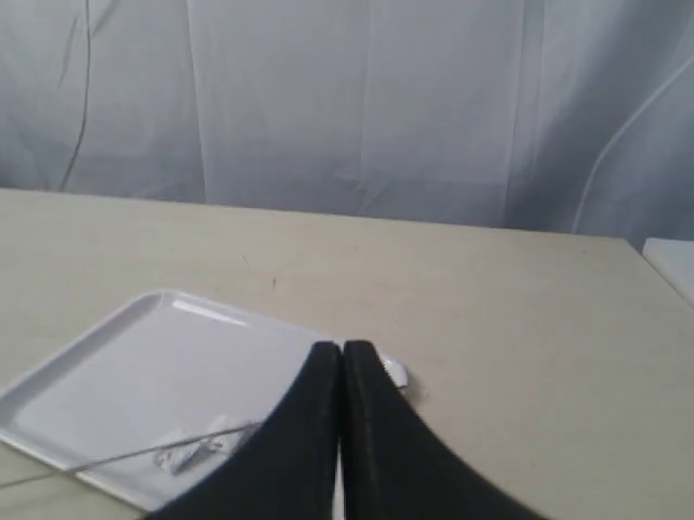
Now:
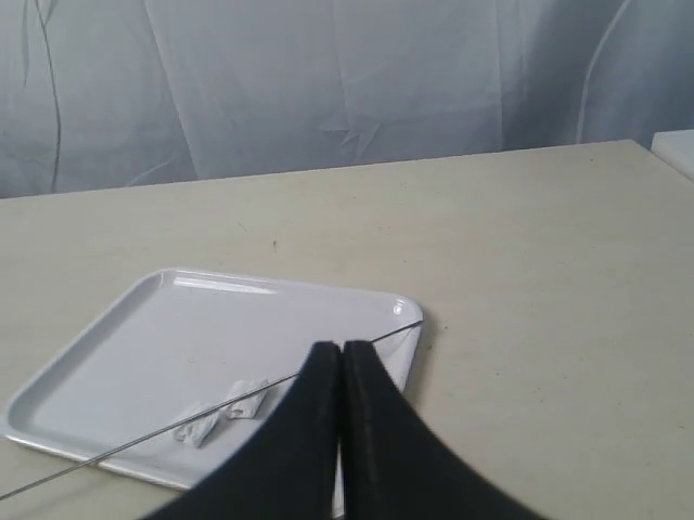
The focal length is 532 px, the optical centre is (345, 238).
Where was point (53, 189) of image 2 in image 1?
[63, 187]
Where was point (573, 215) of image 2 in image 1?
[561, 304]
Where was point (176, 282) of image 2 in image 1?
[174, 304]
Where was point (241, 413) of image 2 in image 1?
[220, 447]
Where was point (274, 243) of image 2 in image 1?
[274, 281]
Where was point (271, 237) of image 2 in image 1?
[272, 275]
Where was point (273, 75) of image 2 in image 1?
[298, 119]
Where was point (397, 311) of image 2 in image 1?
hidden
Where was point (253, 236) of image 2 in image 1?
[254, 271]
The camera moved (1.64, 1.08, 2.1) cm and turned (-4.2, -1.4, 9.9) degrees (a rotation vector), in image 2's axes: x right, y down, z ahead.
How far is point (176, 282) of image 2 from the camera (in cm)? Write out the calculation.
Same point in image 1: (174, 304)
Lens distortion: small
With the camera's turn undone = (174, 304) rotated by (4.2, 1.4, -9.9) degrees = (200, 291)
Disparity in x = 200 - 176 = 24 px
Pixels from centre = 200 - 345 = -145 px
Depth = (focal length * move right - pixels from centre * move ahead) / disparity = (532 * 1.64 - (-145) * 2.1) / 24 = (872.48 - (-304.5)) / 24 = 1176.98 / 24 = 49.0 cm
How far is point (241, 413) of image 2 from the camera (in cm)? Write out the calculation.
Same point in image 1: (220, 447)
Lens distortion: small
With the camera's turn undone = (220, 447) rotated by (4.2, 1.4, -9.9) degrees = (270, 419)
Disparity in x = 270 - 241 = 29 px
Pixels from centre = 270 - 345 = -75 px
Depth = (focal length * move right - pixels from centre * move ahead) / disparity = (532 * 1.64 - (-75) * 2.1) / 29 = (872.48 - (-157.5)) / 29 = 1029.98 / 29 = 35.5 cm
